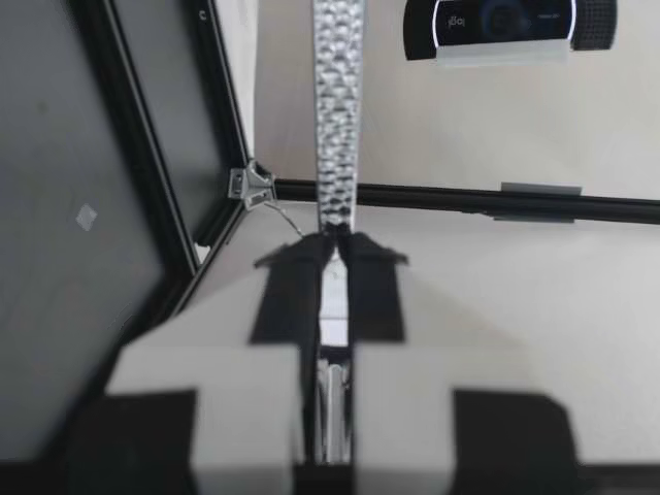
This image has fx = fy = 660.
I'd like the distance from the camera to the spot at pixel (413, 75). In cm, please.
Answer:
Its depth is about 77.2 cm.
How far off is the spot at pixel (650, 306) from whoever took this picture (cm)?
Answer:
63.5 cm or so.
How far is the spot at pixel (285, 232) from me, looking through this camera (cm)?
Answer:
I'd say 77.7 cm.
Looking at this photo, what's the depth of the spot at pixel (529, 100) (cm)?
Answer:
It's about 74.4 cm away.
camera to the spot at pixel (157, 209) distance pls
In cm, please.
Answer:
Estimated at 64.6 cm.
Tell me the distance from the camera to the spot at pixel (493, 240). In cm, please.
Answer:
Approximately 72.8 cm.
